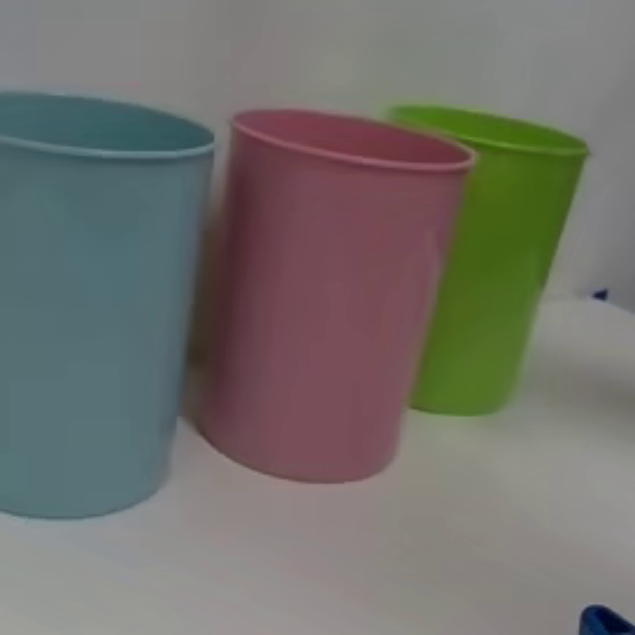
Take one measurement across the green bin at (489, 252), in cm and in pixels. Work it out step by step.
Actual size ≈ 23.8 cm
Opposite edges: (487, 115), (487, 415)
Size in the image = 415 − 115 = 300 px
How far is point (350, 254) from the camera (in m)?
0.526
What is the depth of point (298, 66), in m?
0.661
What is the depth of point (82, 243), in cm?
44.4
